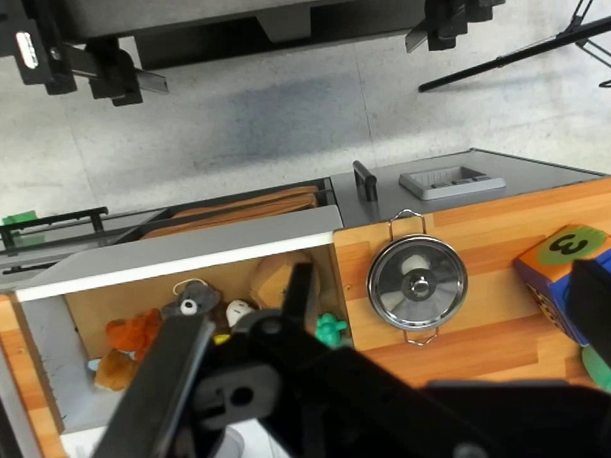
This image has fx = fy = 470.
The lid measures 100 mm across.
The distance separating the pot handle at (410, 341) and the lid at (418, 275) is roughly 83 mm.
